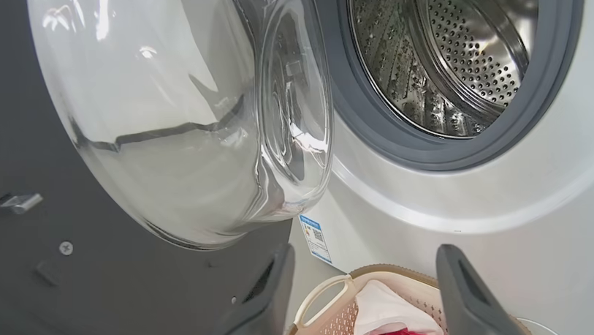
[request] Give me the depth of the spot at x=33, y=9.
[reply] 233 millimetres.
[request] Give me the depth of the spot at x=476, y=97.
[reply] 790 millimetres.
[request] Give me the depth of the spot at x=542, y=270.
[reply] 383 millimetres.
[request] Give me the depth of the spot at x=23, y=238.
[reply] 208 millimetres.
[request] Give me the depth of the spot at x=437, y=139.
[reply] 525 millimetres.
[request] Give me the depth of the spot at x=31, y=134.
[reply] 222 millimetres.
